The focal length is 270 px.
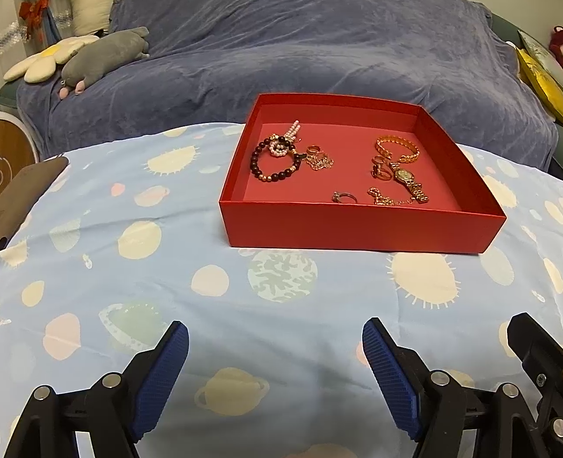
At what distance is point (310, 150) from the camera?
0.328 meters

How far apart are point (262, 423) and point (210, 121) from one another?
81.0 cm

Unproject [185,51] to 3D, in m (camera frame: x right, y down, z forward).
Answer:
(-0.399, -0.766, 0.919)

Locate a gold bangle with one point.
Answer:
(397, 148)

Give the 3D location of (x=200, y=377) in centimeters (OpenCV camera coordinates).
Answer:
(-5.1, 9.3, 14.8)

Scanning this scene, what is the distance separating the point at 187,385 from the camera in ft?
0.471

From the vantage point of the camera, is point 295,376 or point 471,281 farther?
point 471,281

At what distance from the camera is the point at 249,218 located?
19.9 centimetres

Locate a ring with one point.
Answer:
[339,195]

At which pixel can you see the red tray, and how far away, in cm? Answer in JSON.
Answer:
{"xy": [363, 227], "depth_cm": 19.9}

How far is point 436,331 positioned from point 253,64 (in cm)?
81.2

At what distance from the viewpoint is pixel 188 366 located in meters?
0.153

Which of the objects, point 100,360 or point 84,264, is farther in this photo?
point 84,264

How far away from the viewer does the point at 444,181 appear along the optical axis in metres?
0.286

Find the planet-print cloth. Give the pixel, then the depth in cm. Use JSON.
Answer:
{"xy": [231, 311], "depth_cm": 18.3}

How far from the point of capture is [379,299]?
0.616 feet

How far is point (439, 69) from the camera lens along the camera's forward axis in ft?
2.515

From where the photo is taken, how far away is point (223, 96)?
2.395 ft

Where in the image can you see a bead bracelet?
(272, 162)

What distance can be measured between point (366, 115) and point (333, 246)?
24.7 centimetres

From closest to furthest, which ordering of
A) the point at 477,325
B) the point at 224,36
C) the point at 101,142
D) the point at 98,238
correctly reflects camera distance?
the point at 477,325
the point at 98,238
the point at 101,142
the point at 224,36

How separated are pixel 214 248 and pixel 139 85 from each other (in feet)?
2.647
